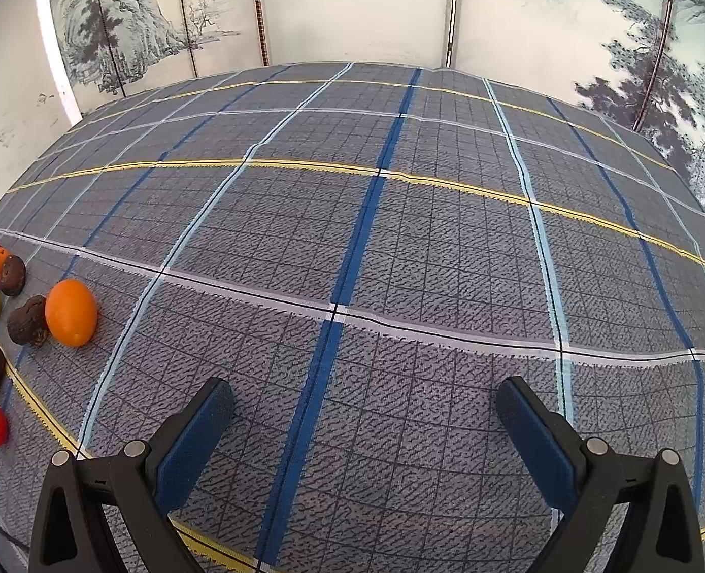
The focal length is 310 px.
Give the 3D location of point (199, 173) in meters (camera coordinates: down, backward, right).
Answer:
(-0.089, -0.213, -0.121)

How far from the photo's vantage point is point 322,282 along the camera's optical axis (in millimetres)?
144

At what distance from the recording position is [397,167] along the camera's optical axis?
0.20 metres

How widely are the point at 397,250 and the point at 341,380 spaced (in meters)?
0.07

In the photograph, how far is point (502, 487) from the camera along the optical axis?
85 mm

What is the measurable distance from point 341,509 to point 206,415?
0.05m

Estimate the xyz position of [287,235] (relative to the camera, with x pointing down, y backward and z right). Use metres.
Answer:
(-0.027, -0.163, -0.035)

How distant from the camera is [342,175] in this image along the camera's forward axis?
0.20 metres

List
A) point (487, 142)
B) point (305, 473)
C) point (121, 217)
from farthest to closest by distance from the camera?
1. point (487, 142)
2. point (121, 217)
3. point (305, 473)

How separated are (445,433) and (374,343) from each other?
4.5cm

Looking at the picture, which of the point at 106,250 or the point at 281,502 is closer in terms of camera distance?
the point at 281,502

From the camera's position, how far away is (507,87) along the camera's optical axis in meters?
0.35

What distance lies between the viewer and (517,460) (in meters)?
0.09

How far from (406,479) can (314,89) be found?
0.39 metres

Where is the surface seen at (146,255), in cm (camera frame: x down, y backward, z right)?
(-1.9, -16.2, -12.7)

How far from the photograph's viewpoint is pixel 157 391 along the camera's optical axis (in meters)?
0.11

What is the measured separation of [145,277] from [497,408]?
0.614ft

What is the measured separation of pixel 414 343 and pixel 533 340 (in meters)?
0.05

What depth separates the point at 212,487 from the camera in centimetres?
8.9

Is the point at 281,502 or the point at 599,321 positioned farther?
the point at 599,321

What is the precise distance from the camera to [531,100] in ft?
1.07

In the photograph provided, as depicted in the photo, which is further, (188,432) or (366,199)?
(366,199)

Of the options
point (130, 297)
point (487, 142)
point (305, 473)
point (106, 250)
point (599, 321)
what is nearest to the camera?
point (305, 473)
